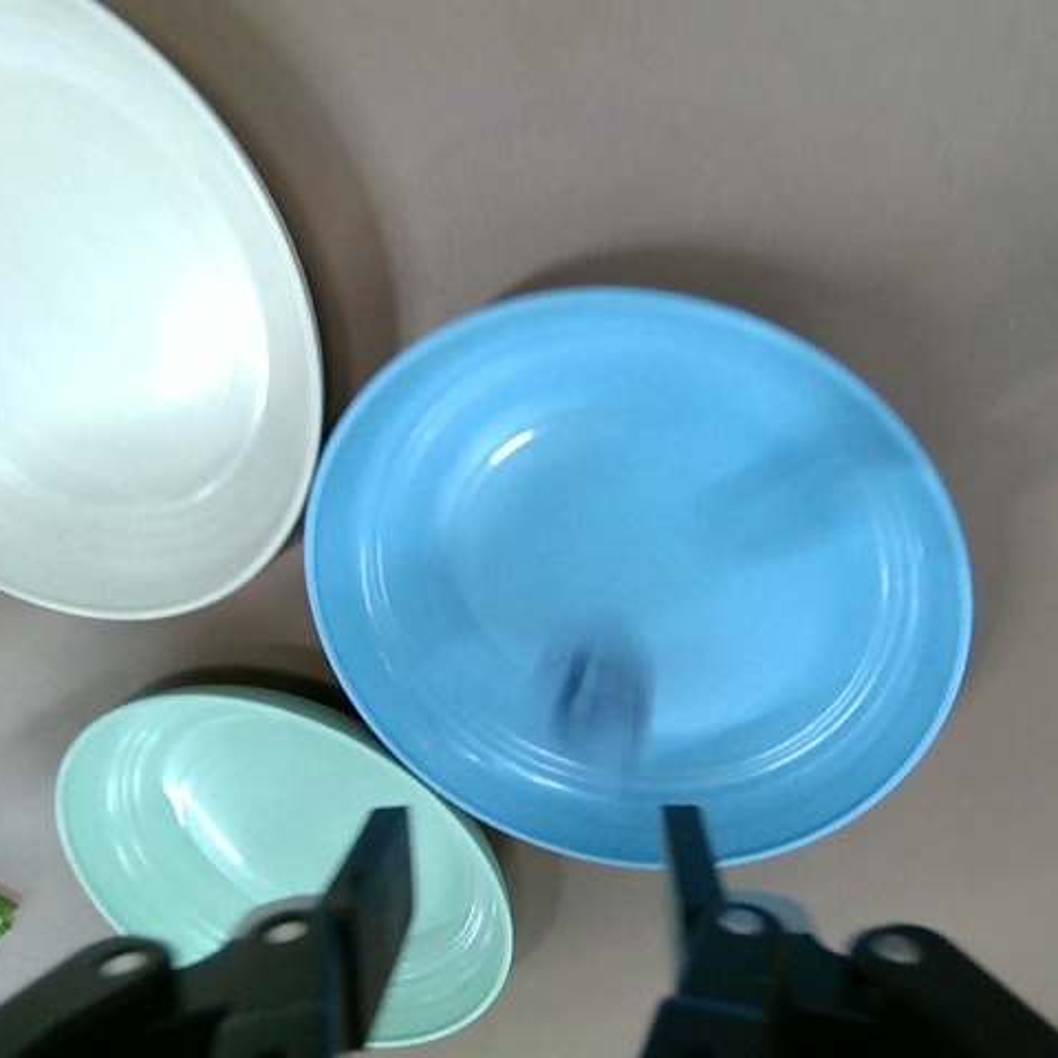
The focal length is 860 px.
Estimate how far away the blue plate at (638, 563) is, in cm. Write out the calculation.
Physical size ≈ 19.2 cm
Edges: (309, 577), (970, 577)
Size in pixels = 970 - 309 = 661 px
Depth = focal length × physical size / size in pixels = 860 × 19.2 / 661 = 25.0 cm
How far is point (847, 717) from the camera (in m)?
0.266
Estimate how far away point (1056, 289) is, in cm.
21.5
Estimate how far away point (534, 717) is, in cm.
29.1
